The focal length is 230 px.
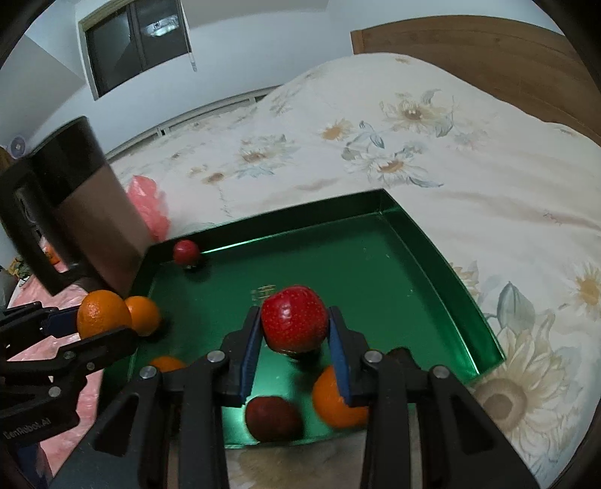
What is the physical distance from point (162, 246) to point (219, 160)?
327 millimetres

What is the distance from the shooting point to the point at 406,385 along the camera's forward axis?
0.210 feet

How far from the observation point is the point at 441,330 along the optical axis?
0.147m

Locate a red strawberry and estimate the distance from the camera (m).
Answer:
(294, 323), 0.100 m

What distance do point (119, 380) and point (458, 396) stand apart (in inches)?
9.42

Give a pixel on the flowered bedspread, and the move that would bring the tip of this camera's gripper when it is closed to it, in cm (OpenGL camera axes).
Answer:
[394,124], offset (21.2, 30.7, -27.4)

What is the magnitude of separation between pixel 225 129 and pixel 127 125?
1.407 m

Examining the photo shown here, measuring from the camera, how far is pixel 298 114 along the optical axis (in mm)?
591

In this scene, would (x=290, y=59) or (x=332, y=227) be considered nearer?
(x=332, y=227)

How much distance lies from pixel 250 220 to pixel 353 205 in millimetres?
120

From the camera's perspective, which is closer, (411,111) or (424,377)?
(424,377)

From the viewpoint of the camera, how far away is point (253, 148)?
514 millimetres

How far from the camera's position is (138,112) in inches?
52.23

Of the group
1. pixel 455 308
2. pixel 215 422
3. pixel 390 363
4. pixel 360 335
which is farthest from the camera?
pixel 455 308

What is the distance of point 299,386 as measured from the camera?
14.0cm

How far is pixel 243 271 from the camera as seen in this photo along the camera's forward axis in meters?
0.232

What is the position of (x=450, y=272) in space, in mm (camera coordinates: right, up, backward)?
(121, -15, -149)

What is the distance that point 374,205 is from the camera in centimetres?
26.0

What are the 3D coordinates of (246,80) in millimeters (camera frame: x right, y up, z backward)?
(-381, 1383, -1457)
